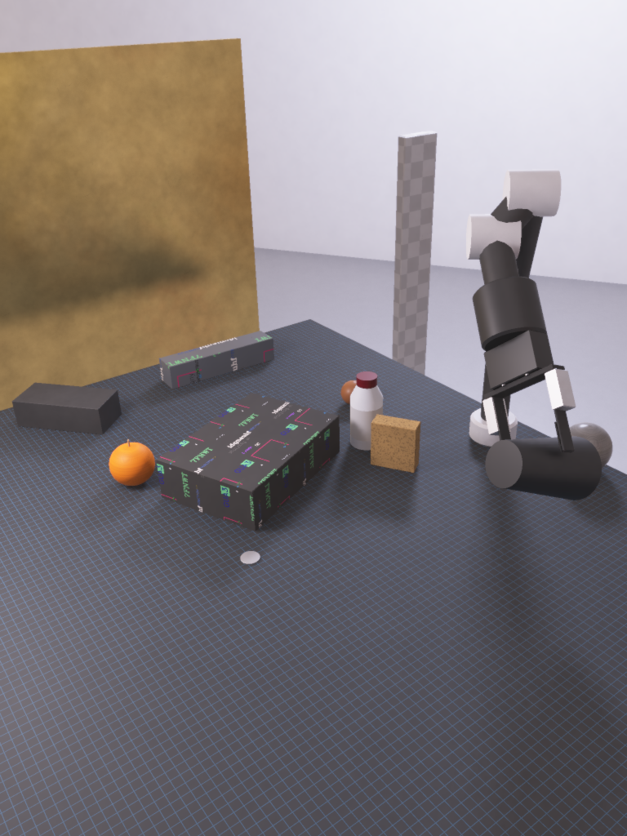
<question>I want to know how far the cup at (x=544, y=467) is from the camera. Use feet.</question>
<answer>About 2.5 ft.</answer>
<question>Estimate the distance from the camera to the spot at (x=182, y=443). Use feet.</question>
<answer>About 3.4 ft.</answer>
<question>Please report the distance between the lens and the box at (x=67, y=408). Use feet.</question>
<answer>About 3.8 ft.</answer>
<question>what is distance of the spot at (x=122, y=829) to the camera
Use feet.</question>
<answer>About 2.0 ft.</answer>
